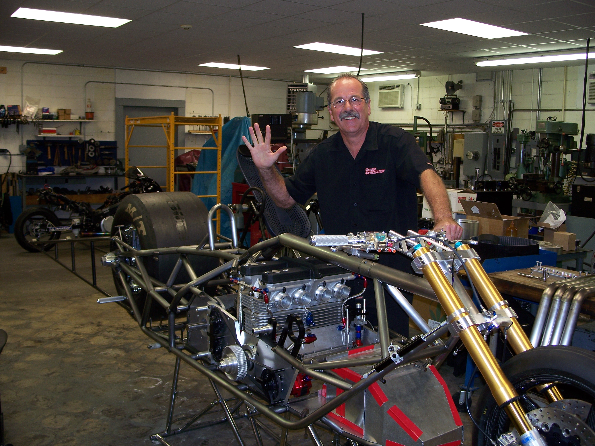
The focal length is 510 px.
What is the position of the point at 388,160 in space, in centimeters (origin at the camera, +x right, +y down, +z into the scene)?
(41, -28, 226)

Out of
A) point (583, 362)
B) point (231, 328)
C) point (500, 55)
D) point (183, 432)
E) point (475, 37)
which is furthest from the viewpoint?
point (500, 55)

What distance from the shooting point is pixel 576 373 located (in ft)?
3.61

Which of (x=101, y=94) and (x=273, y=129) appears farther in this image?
(x=101, y=94)

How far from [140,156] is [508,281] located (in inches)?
368

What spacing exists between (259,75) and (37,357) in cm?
903

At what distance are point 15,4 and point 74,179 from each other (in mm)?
4363

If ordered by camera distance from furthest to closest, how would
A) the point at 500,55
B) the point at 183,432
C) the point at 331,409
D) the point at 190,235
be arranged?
the point at 500,55
the point at 190,235
the point at 183,432
the point at 331,409

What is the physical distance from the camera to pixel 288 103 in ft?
23.6

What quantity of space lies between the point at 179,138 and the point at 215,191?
3.94 m

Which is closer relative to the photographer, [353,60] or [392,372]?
[392,372]

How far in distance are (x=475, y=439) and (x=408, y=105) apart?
10687mm

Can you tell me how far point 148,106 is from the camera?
34.8ft

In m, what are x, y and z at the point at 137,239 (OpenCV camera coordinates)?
(-1.05, 0.11, 3.31)

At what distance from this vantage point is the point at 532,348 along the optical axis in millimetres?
1230

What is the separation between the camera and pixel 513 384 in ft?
3.99

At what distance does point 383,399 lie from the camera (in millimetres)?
1523

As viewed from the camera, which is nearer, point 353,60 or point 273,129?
point 273,129

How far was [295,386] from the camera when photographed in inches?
72.1

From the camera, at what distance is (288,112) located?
711 cm

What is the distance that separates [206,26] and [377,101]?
635cm

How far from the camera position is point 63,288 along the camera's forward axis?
5.55m

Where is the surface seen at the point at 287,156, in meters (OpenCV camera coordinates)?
(-0.16, -1.04, 7.94)
